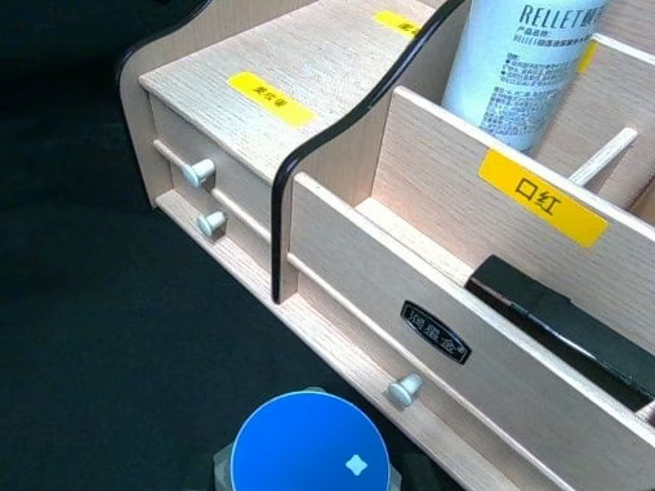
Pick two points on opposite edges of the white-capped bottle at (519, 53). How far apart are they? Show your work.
Actual span ≈ 4.2 cm
Edges: (466, 28), (571, 78)
Apparent span = √((571 - 466)² + (78 - 28)²) = 116 px
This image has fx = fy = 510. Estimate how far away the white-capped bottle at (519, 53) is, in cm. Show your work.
Distance = focal length × actual span / apparent span = 510 × 4.2 / 116 = 18.5 cm
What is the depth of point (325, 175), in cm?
21.6
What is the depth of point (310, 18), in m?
0.286
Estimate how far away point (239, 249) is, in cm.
28.5
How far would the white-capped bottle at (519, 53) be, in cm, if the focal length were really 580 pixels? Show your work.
Distance = focal length × actual span / apparent span = 580 × 4.2 / 116 = 21.0 cm
